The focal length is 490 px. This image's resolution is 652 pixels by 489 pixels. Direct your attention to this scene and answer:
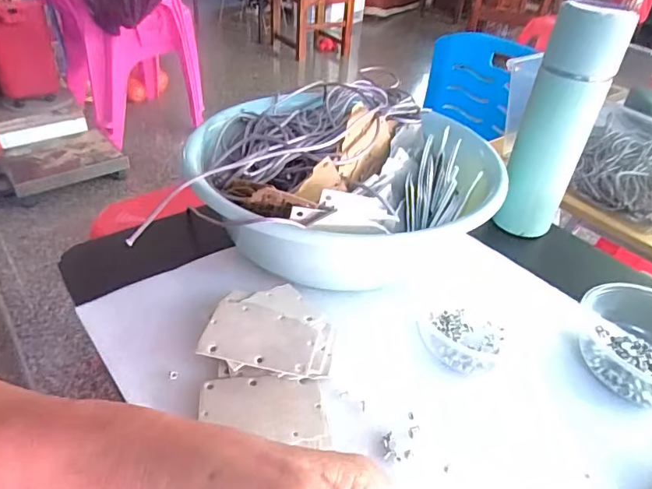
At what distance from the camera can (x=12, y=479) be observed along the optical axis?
21.7 centimetres

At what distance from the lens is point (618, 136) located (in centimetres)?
80.3

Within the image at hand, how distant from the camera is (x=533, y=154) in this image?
0.509 meters

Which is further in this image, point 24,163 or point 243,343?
point 24,163

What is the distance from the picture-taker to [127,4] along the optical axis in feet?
6.539

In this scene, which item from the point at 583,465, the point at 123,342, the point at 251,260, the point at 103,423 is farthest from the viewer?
the point at 251,260

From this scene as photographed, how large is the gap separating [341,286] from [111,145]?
1.858m

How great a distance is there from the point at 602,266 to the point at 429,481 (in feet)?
1.170

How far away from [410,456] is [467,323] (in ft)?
0.464

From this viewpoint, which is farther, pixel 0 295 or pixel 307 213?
pixel 0 295

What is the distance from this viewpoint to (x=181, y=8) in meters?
2.041

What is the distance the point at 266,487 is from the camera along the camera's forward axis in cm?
16.8

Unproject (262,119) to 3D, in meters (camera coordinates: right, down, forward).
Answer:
(-0.068, -0.132, 0.512)

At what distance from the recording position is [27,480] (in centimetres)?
21.5

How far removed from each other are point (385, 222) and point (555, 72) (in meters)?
0.241

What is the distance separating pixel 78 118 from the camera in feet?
6.615

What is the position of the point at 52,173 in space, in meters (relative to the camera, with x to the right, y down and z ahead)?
(-1.056, -0.275, 1.870)

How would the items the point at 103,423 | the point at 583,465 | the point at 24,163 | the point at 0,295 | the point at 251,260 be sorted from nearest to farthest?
the point at 103,423 → the point at 583,465 → the point at 251,260 → the point at 0,295 → the point at 24,163

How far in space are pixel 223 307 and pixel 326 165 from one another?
14.1 centimetres

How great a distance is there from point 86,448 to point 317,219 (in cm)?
21.6

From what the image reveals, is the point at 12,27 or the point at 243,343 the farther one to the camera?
the point at 12,27

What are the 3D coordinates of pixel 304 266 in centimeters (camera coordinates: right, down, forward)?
(-1.8, 1.9, 41.4)

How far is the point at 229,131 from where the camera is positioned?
53.7 cm
